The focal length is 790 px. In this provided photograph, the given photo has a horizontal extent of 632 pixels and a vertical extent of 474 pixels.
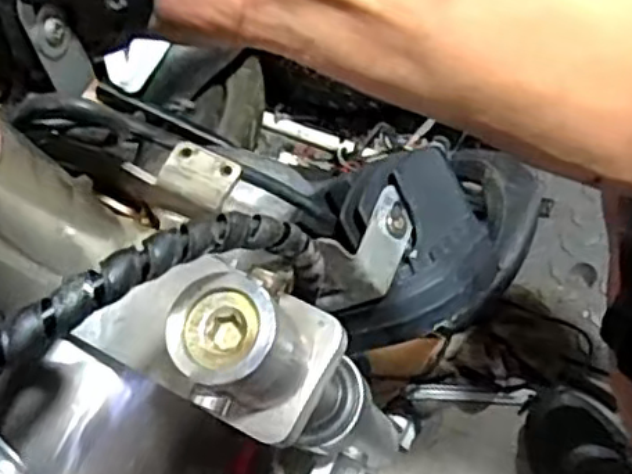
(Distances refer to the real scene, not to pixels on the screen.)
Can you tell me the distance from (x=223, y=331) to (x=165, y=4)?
0.131 m

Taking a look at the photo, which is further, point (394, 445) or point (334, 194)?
point (394, 445)

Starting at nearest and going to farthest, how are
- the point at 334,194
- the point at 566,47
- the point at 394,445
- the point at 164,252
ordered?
the point at 164,252, the point at 566,47, the point at 334,194, the point at 394,445

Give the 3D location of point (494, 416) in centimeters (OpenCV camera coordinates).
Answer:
(20.5, 20.7, 88.9)

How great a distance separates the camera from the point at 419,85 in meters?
0.315

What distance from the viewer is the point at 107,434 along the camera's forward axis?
0.303 m

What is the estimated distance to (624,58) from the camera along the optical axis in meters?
0.295

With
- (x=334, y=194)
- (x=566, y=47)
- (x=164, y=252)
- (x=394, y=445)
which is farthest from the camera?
(x=394, y=445)

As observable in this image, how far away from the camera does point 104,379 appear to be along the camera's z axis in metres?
0.306

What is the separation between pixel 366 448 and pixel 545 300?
11.04 inches

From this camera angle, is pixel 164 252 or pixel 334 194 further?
pixel 334 194

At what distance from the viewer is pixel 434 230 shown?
1.061 ft

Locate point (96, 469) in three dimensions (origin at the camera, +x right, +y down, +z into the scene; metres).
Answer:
(-0.086, 0.092, 0.303)

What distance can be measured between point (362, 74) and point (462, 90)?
1.54 inches

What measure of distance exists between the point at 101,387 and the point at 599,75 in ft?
0.724

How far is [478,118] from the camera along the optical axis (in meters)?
0.319

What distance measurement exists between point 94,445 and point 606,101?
234mm

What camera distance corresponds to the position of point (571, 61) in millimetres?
298

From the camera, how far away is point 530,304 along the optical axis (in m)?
0.927

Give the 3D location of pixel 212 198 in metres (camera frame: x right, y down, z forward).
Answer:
(-0.035, -0.012, 0.273)

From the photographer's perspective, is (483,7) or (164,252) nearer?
(164,252)

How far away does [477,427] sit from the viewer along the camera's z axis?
0.885 metres

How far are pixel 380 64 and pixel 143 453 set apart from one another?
179 mm
